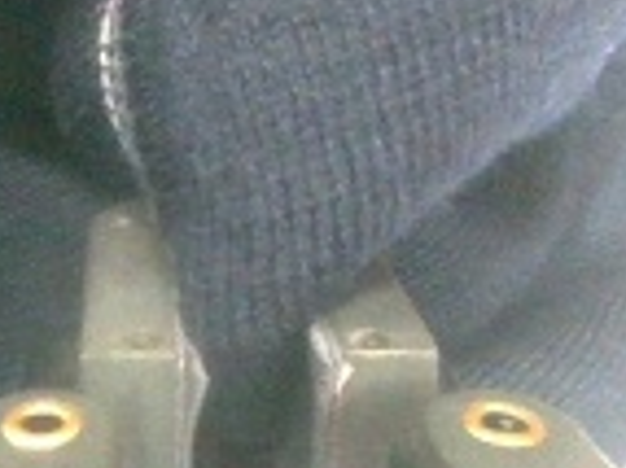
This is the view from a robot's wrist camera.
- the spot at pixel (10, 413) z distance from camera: 7.0 cm
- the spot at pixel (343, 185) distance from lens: 8.6 cm
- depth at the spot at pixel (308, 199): 8.6 cm
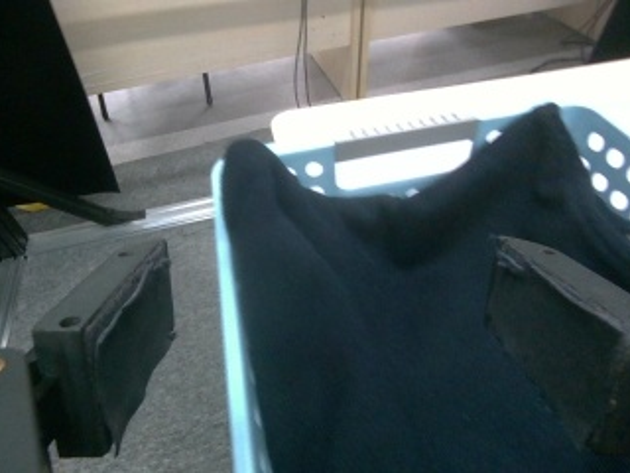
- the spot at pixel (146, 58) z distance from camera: 125.1 cm
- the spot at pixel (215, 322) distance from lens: 100.7 cm
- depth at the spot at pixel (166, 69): 129.4 cm
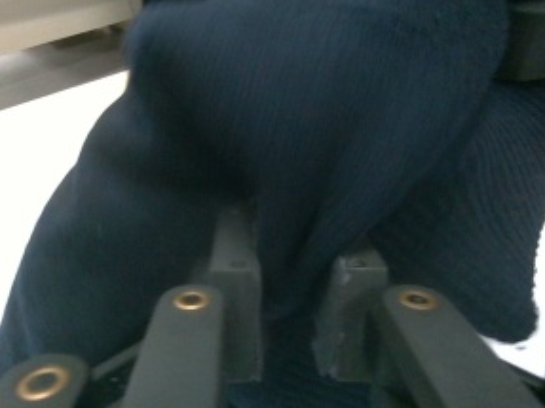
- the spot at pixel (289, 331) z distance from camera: 9.7 cm
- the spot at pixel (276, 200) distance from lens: 8.8 cm
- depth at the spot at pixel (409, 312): 7.0 cm
